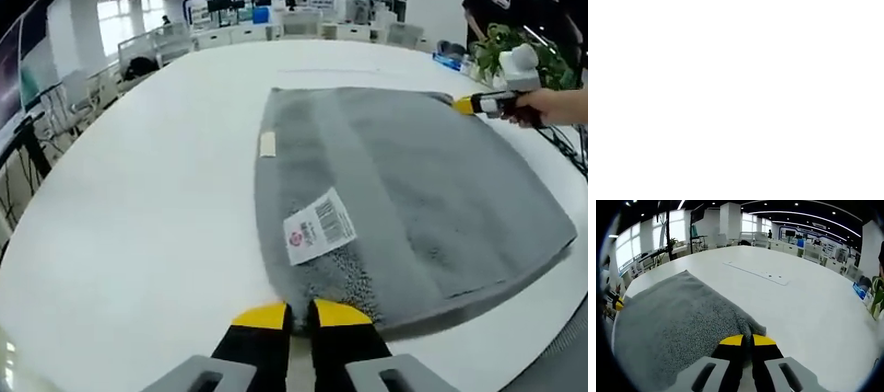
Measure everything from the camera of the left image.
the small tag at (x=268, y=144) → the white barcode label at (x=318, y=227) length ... 12.3 centimetres.
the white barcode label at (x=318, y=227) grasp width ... 4.5 centimetres.
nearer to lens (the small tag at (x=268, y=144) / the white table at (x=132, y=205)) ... The white table.
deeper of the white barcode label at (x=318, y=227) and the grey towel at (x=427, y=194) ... The grey towel.
